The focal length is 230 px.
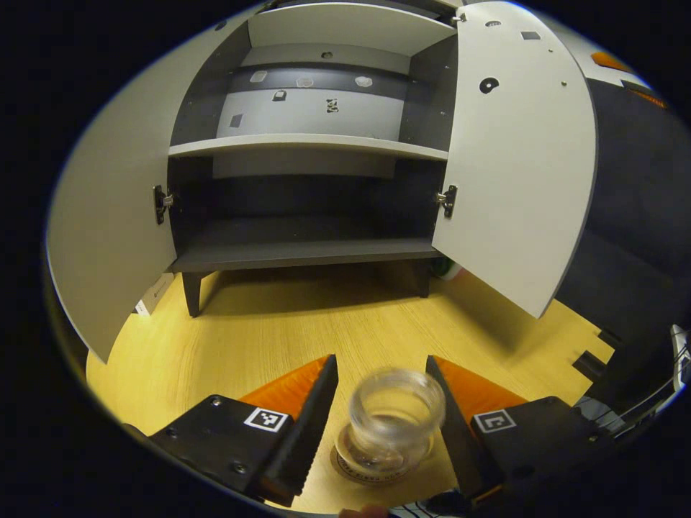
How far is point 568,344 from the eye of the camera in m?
0.257

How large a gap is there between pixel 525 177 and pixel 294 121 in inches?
21.03

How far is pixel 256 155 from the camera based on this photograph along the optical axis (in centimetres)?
48.5

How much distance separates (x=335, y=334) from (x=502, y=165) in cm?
37.1

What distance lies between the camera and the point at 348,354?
0.989 feet

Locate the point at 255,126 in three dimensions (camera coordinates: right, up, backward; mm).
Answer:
(-244, 375, -461)

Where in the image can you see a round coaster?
(365, 471)

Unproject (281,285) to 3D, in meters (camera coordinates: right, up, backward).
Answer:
(-0.136, -0.061, -0.465)

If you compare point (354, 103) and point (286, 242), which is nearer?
point (286, 242)

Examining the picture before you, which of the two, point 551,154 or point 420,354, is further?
point 420,354

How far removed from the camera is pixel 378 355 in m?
0.299

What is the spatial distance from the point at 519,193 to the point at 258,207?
55.0 cm

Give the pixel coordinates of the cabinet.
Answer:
(306, 147)

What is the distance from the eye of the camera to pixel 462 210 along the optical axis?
12.37 inches

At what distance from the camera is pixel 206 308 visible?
0.378 meters

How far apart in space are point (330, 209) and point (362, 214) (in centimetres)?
8.5

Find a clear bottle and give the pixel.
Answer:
(396, 416)

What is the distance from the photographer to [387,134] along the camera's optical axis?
21.48 inches

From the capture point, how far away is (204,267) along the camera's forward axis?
30.7 cm

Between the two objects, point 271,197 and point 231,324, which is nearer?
point 231,324
